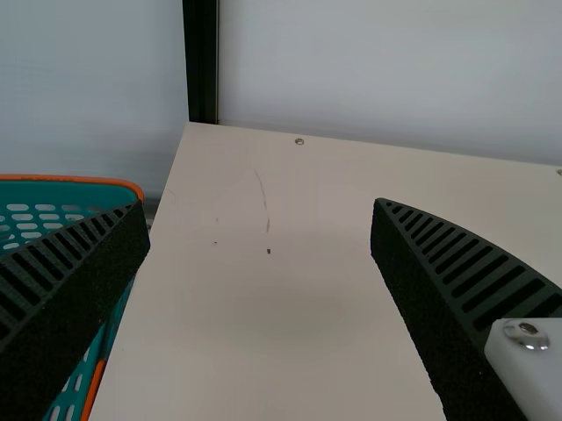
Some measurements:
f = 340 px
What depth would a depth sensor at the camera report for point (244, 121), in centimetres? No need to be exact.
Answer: 56cm
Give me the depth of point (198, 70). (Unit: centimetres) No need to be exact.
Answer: 46cm
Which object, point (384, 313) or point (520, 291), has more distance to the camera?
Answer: Point (384, 313)
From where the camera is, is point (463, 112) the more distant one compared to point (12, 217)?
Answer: Yes
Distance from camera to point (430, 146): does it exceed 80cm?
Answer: No
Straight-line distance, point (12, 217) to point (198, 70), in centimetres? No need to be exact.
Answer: 34cm
